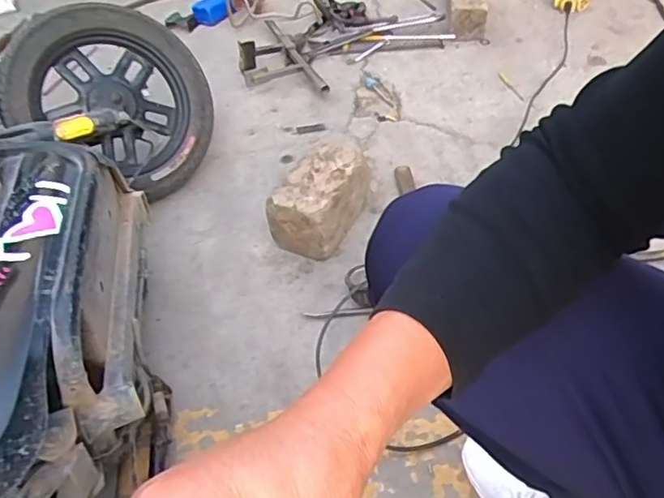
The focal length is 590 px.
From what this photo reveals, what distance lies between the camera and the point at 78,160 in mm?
786

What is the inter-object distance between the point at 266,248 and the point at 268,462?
0.808m

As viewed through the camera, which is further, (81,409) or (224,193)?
(224,193)

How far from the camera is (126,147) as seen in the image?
1070 mm

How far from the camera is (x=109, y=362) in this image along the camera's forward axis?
2.209 ft

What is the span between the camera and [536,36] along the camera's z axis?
151.3 cm

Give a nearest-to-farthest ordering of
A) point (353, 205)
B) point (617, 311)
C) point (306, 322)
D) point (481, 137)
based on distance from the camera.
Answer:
point (617, 311), point (306, 322), point (353, 205), point (481, 137)

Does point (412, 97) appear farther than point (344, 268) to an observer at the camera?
Yes

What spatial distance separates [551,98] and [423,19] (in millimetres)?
439

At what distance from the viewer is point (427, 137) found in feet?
4.066

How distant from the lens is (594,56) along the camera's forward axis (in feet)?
4.666

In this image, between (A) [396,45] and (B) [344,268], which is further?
(A) [396,45]

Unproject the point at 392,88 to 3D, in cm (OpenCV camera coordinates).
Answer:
(14.4, -37.7, 137.9)

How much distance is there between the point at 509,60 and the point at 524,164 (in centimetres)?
120.9

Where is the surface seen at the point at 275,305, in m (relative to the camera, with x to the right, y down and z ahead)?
(-0.089, 0.089, 0.933)

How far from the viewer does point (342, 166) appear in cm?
100.3

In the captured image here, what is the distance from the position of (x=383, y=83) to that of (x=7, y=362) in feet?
3.494

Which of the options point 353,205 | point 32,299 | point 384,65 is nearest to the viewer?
point 32,299

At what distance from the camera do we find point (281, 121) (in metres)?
1.261

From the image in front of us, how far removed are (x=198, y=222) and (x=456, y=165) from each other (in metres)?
0.512

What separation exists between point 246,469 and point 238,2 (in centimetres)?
153.5

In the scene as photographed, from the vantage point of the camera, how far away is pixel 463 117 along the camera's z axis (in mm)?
1287

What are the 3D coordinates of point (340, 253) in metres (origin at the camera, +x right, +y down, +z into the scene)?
(0.016, 0.008, 1.006)
